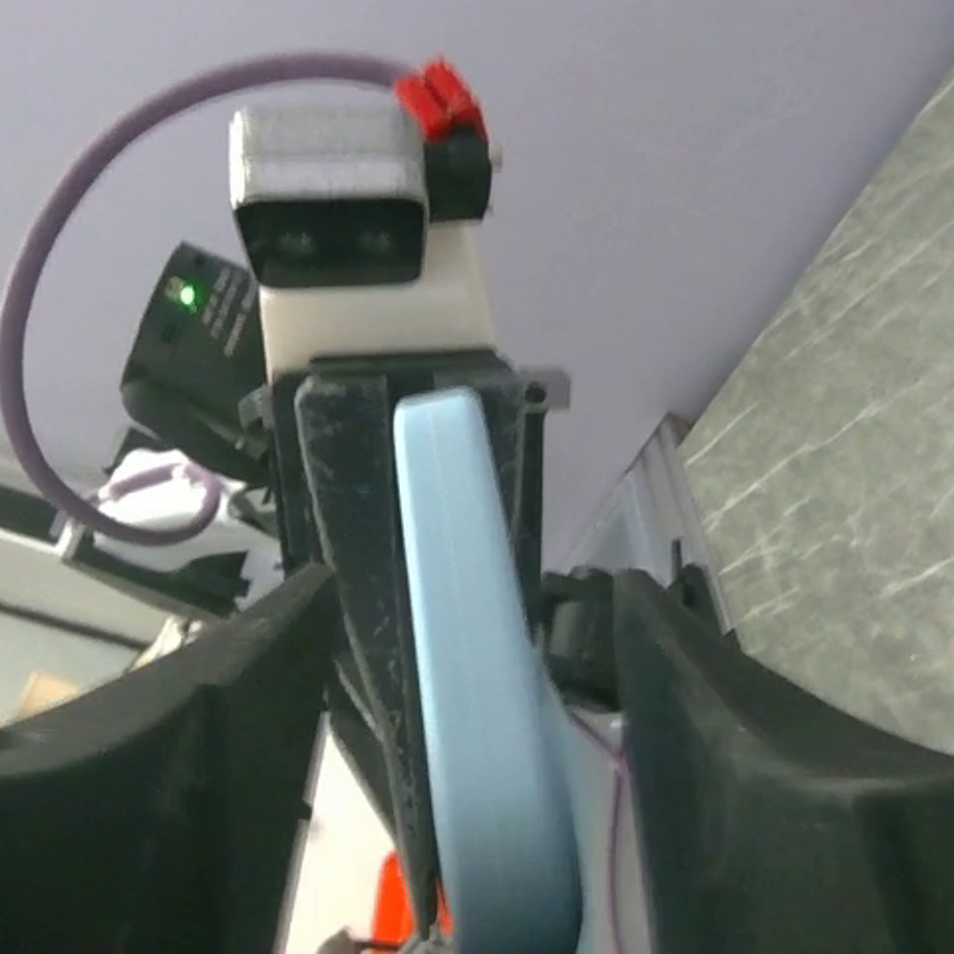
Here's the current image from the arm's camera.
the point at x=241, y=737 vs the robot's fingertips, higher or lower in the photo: lower
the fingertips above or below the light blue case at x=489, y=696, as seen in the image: above
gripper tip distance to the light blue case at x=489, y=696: 41mm
